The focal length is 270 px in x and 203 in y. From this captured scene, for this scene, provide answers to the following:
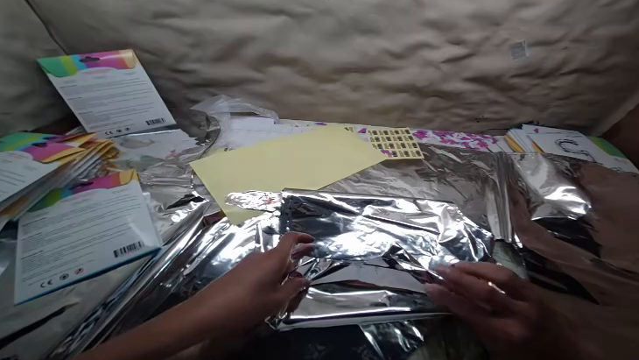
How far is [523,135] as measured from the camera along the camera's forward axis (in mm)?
553

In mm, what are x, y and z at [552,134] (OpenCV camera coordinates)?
(537, -132, 543)

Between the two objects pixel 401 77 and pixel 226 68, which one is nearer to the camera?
pixel 401 77

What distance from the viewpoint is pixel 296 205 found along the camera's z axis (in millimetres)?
460

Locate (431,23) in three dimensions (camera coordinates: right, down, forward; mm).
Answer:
(190, -354, 396)

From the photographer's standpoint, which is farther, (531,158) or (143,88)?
(143,88)

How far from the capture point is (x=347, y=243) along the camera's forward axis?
0.426 m

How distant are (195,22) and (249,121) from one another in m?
0.262

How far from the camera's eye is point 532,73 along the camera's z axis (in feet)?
1.465

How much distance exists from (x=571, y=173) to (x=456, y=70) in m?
0.351

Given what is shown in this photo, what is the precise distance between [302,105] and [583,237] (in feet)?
2.036

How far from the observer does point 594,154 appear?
49.1cm

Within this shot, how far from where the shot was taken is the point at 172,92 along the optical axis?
2.019ft

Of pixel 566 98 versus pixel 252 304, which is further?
pixel 566 98

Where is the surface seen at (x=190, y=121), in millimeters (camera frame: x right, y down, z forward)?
(-288, -179, 659)

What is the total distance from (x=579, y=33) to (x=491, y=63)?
6.00 inches

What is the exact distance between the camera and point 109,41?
518 millimetres

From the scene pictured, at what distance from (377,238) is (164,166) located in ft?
1.338

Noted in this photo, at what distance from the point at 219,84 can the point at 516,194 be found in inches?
26.18

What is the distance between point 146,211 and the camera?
0.463m

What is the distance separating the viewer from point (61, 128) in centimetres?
60.7
